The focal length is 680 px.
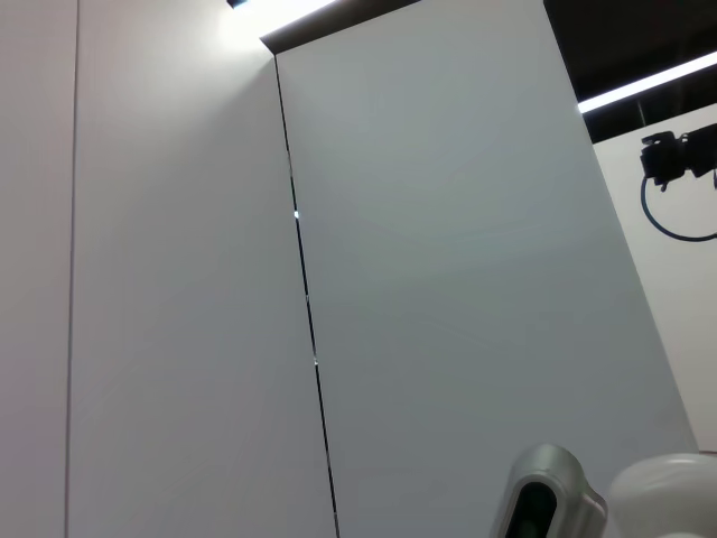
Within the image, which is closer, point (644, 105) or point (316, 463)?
point (316, 463)

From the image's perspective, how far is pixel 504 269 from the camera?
2.757ft

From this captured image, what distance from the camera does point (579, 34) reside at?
4.01m

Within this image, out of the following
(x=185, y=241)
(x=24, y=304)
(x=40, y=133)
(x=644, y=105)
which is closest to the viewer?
(x=24, y=304)

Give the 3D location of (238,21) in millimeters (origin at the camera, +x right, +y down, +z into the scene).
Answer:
(-170, -377, 1033)

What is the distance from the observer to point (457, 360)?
0.83 m

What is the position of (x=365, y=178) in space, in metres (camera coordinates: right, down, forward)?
(0.021, -0.134, 0.974)

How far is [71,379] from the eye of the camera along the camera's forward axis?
0.51 m

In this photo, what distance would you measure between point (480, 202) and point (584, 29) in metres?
3.56

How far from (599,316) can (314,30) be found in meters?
3.03

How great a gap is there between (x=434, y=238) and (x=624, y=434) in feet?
1.07

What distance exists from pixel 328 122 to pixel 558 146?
35.0 cm

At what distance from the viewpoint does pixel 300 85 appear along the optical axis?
1.09 metres

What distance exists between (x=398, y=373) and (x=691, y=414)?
6.445ft

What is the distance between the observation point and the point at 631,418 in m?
0.73

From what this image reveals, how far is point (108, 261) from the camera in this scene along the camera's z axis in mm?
590

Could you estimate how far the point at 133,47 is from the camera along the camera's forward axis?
738mm

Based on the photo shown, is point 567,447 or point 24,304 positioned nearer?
point 24,304

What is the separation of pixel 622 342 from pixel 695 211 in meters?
1.89

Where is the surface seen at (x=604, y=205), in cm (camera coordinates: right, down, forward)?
(30.0, -7.9, 81.5)

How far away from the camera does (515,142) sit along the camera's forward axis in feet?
2.91

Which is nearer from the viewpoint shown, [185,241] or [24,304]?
[24,304]

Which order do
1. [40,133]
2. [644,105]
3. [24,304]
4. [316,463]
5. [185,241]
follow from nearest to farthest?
[24,304] → [40,133] → [185,241] → [316,463] → [644,105]
